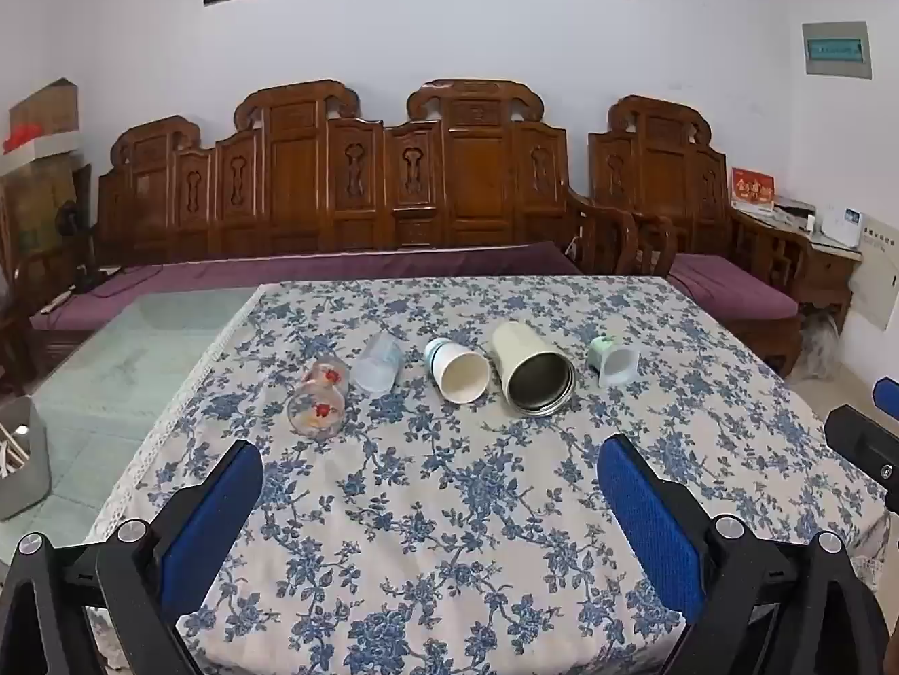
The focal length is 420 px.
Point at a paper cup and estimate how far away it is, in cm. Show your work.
Location: (457, 370)
Opposite edges: (442, 397), (465, 346)
Apparent size = sqrt((465 - 442)**2 + (397 - 346)**2) = 56 px
Actual size ~ 7.1 cm
Distance = focal length * actual size / apparent size = 420 * 7.1 / 56 = 53.2 cm
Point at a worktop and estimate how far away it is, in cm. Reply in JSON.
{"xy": [432, 574], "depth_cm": 31.5}
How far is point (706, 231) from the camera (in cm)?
150.3
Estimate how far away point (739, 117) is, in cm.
138.7
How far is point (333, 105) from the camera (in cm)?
143.6
